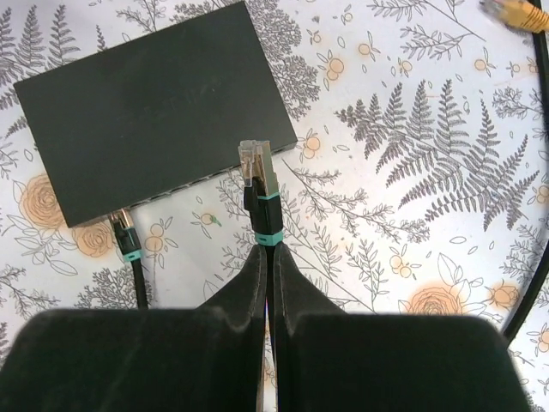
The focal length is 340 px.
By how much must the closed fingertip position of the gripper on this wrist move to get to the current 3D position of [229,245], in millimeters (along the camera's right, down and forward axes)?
(-31, 6, 93)

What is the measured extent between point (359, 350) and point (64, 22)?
0.300 metres

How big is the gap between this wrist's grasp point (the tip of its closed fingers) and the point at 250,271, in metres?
0.042

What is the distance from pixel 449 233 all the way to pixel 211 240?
17.4 cm

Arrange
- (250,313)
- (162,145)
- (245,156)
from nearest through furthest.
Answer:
1. (250,313)
2. (245,156)
3. (162,145)

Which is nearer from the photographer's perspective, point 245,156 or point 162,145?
point 245,156

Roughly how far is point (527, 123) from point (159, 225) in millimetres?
283

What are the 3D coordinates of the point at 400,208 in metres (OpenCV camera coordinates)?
(0.092, -0.001, 0.246)

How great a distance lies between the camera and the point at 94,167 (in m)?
0.213

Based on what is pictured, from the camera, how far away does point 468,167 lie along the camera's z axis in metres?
0.248

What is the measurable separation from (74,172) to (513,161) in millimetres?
309

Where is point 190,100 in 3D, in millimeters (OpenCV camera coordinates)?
(-54, -70, 216)

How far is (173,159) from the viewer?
21.6 centimetres

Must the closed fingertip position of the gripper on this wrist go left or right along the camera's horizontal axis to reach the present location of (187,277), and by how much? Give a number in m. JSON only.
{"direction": "left", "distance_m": 0.061}

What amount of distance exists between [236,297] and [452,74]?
248mm

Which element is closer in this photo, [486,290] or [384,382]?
[384,382]

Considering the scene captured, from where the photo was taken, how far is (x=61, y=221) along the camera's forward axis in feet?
0.781

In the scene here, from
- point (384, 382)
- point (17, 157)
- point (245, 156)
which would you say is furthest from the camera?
point (17, 157)

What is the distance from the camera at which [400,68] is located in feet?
0.810

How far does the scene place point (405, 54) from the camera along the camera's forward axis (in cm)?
24.7

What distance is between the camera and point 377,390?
3.0 cm

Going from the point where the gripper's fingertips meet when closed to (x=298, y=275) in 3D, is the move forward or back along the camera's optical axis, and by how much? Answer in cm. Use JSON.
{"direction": "back", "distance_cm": 4.4}

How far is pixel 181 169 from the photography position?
0.708ft

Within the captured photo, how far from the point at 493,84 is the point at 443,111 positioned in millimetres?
44

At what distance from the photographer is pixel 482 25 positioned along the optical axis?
0.818 feet

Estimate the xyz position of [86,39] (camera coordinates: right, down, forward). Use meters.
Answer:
(-0.136, -0.122, 0.239)

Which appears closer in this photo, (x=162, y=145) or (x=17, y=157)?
(x=162, y=145)
